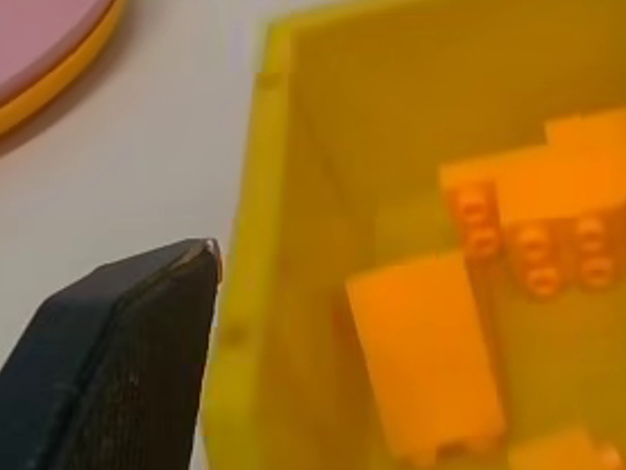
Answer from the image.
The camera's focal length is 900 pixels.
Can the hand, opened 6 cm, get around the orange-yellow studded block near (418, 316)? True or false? true
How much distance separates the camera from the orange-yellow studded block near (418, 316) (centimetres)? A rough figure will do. approx. 22 cm
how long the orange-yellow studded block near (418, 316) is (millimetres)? approx. 47 mm
